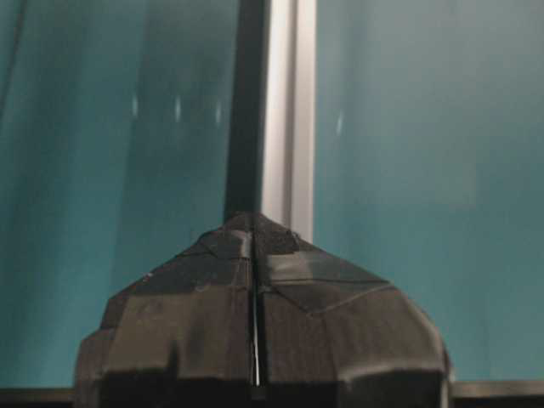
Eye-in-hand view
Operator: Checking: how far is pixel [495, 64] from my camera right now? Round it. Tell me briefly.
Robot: Approximately 42cm.
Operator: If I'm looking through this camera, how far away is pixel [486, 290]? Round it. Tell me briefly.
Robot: Approximately 38cm.
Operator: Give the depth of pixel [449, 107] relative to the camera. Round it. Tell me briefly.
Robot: Close to 41cm.
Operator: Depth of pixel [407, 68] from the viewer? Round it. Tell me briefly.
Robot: 41cm.
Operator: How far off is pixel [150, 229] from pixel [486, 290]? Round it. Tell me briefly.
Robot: Best guess: 24cm.
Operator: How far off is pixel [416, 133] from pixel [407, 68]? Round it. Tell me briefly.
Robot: The distance is about 5cm.
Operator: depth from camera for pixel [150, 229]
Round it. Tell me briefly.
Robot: The depth is 36cm.
